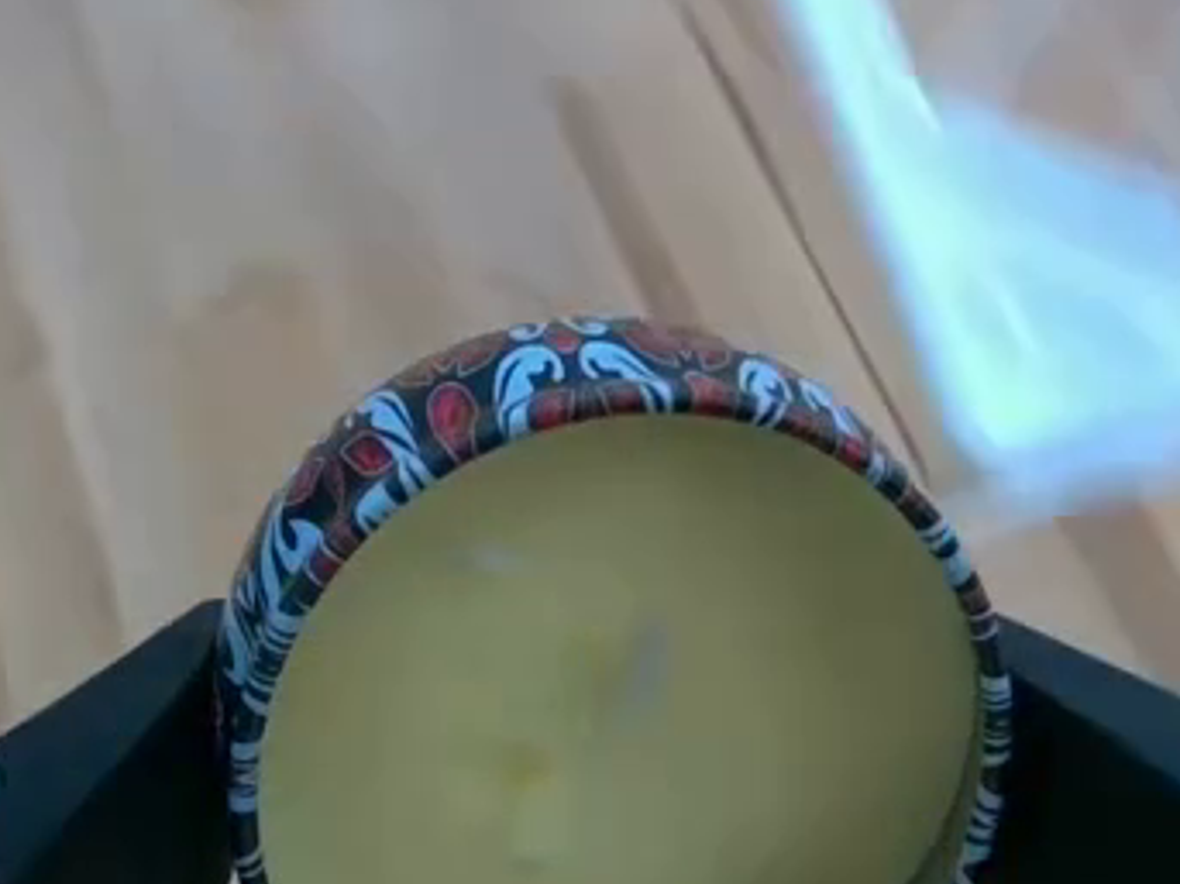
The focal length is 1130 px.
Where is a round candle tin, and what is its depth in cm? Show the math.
Position in the image: (610, 710)
Edges: (221, 706), (1009, 706)
Size in the image = 1009 − 221 = 788 px
Real size ≈ 6.1 cm
Distance from the camera = focal length × real size / size in the image = 1130 × 6.1 / 788 = 8.7 cm
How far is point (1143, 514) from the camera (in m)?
0.264
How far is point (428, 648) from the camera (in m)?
0.087
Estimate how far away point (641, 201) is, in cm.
31.2
